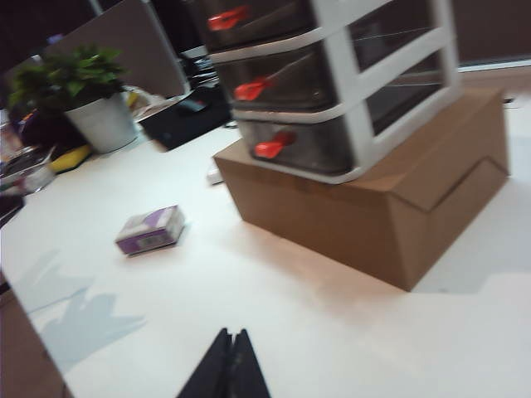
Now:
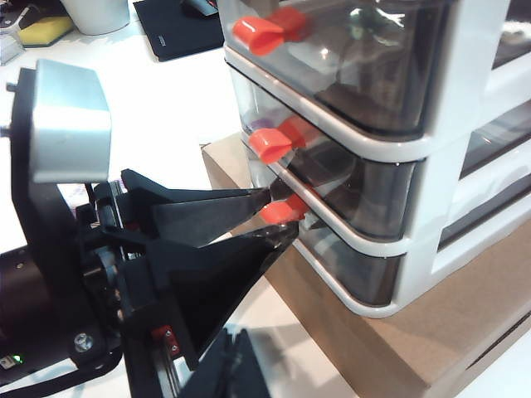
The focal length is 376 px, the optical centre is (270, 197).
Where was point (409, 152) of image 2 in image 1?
[314, 36]
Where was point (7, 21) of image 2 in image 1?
[40, 159]
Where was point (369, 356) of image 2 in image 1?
[358, 219]
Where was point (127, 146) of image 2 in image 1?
[155, 203]
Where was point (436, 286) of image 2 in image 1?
[386, 156]
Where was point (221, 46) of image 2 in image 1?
[215, 127]
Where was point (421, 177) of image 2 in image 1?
[328, 52]
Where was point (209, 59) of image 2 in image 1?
[209, 136]
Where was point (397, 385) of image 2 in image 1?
[379, 222]
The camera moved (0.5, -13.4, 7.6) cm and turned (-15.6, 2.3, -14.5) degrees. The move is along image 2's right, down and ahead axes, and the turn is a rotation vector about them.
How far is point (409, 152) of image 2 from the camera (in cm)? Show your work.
In image 1: (314, 36)
Lens distortion: small
Without the rotation = (314, 36) rotated by (15.6, -2.3, 14.5) degrees = (365, -84)
Shift in y = -84 - 152 = -236 px
Pixels from centre = -84 - 197 = -281 px
Depth = (focal length · move down - pixels from centre · move ahead) / shift = (376 · (-13.4) - (-281) · 7.6) / (-236) = (-5038.4 - (-2135.6)) / (-236) = -2902.8 / (-236) = 12.3 cm
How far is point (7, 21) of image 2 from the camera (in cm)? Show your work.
In image 1: (40, 159)
Lens distortion: small
Without the rotation = (40, 159) rotated by (15.6, -2.3, 14.5) degrees = (29, -19)
Shift in y = -19 - 21 = -40 px
Pixels from centre = -19 - 197 = -216 px
Depth = (focal length · move down - pixels from centre · move ahead) / shift = (376 · (-13.4) - (-216) · 7.6) / (-40) = (-5038.4 - (-1641.6)) / (-40) = -3396.8 / (-40) = 84.9 cm
